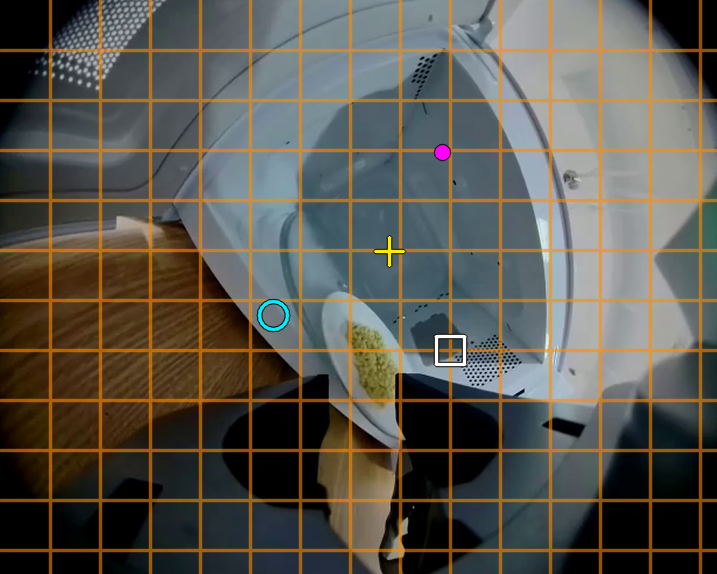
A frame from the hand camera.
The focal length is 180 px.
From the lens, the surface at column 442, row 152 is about 148 millimetres away.
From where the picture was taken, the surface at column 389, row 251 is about 330 millimetres away.
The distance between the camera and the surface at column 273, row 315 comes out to 110 millimetres.
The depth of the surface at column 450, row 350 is 217 millimetres.
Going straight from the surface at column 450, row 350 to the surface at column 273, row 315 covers 222 millimetres.
